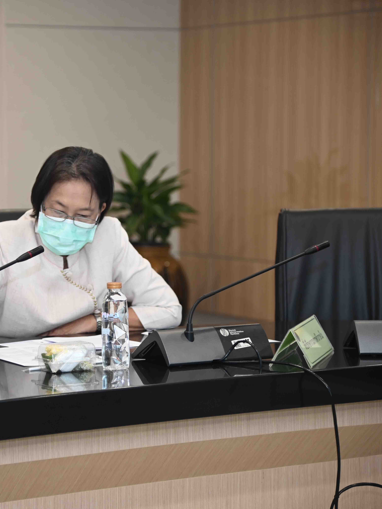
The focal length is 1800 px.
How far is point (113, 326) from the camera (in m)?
3.664
